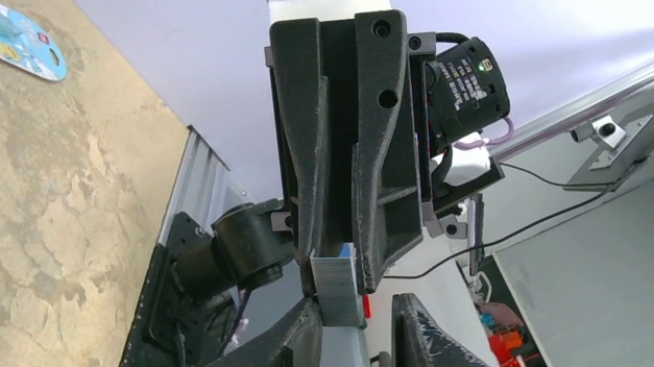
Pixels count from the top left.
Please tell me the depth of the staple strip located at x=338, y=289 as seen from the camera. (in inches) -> 5.3 inches or so.
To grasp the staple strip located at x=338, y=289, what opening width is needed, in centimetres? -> Maybe 1.3 centimetres.
